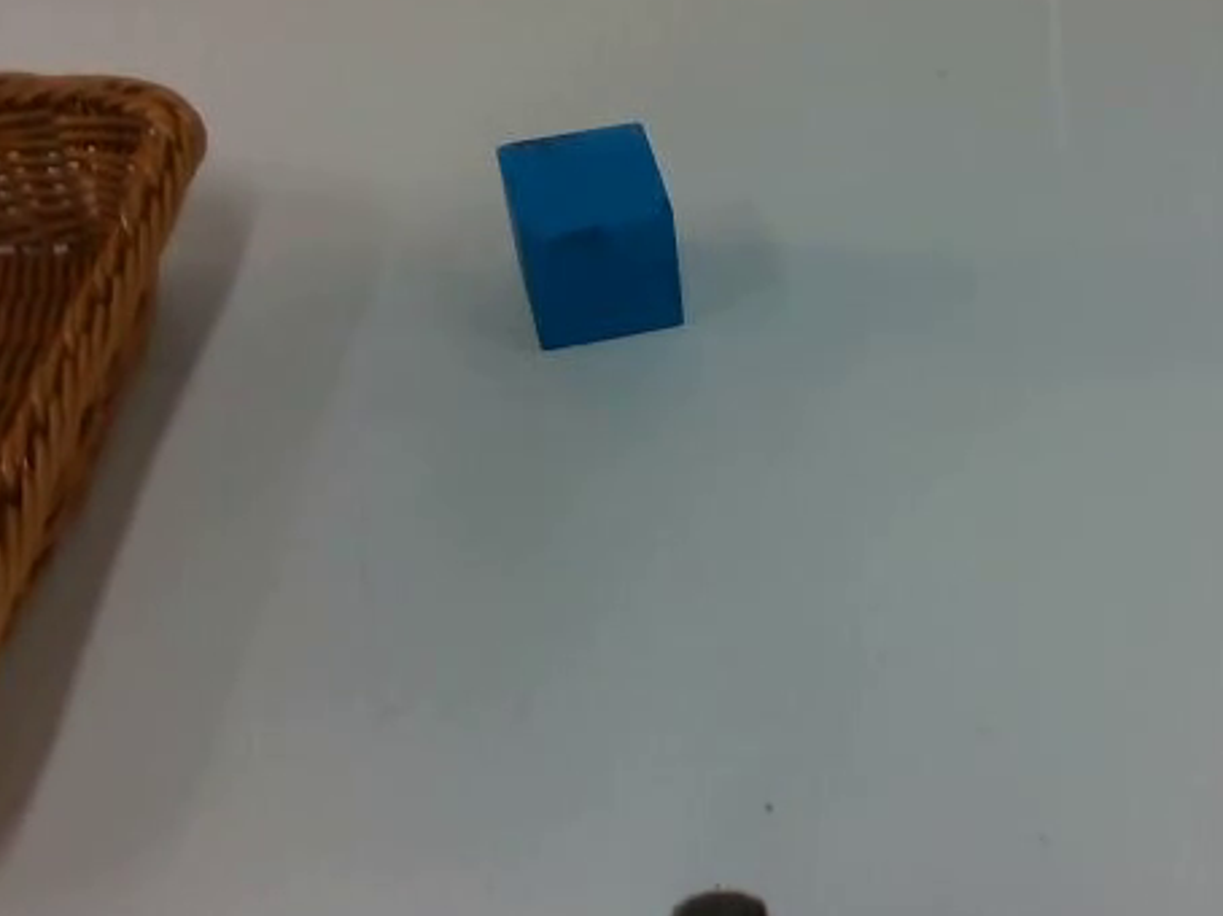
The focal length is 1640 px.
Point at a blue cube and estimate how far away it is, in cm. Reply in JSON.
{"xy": [585, 192], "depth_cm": 53.7}
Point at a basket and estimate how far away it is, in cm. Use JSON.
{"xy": [87, 154], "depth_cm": 55.2}
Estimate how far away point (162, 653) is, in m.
0.480
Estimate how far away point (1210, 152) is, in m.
0.630
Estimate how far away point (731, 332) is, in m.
0.567
